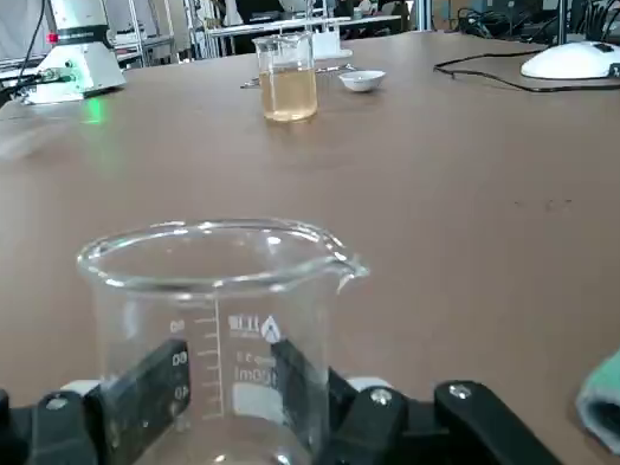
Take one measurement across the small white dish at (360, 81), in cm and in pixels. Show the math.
Physical size: about 5.7 cm
Opposite edges: (342, 81), (381, 81)
Size in pixels = 381 - 342 = 39 px
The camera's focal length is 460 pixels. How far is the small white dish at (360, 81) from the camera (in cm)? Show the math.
Distance = focal length * physical size / size in pixels = 460 * 5.7 / 39 = 67.2 cm
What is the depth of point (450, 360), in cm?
16.6
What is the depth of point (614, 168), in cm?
31.2
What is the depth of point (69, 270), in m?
0.27
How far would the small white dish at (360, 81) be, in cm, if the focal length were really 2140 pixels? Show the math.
Distance = focal length * physical size / size in pixels = 2140 * 5.7 / 39 = 312.8 cm
